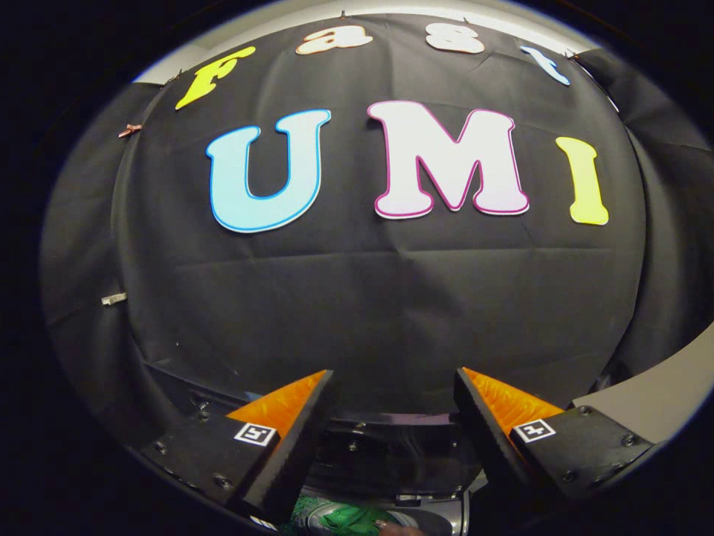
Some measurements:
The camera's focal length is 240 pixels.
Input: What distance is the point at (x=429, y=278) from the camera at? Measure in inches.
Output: 18.7 inches
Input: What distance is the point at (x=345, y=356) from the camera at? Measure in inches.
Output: 20.3 inches
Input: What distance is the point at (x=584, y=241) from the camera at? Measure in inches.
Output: 16.4 inches
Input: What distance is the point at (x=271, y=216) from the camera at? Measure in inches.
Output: 18.9 inches
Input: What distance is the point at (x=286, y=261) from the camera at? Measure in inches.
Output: 19.4 inches
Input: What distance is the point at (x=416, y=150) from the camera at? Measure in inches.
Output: 17.2 inches
